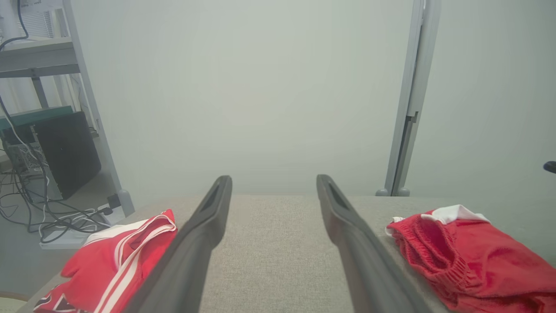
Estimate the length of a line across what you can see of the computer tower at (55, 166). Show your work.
Real size ≈ 43.6 cm
Endpoints: (42, 119), (64, 199)
Size in the image = √((64 − 42)² + (199 − 119)²) = 83 px
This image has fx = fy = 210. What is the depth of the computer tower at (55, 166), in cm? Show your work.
Distance from the camera = focal length × real size ÷ size in the image = 210 × 43.6 ÷ 83 = 110.3 cm
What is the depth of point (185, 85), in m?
0.625
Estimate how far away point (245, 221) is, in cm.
36.4
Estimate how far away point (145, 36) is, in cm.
58.0
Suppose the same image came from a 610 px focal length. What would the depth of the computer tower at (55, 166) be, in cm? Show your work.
Distance from the camera = focal length × real size ÷ size in the image = 610 × 43.6 ÷ 83 = 320.4 cm
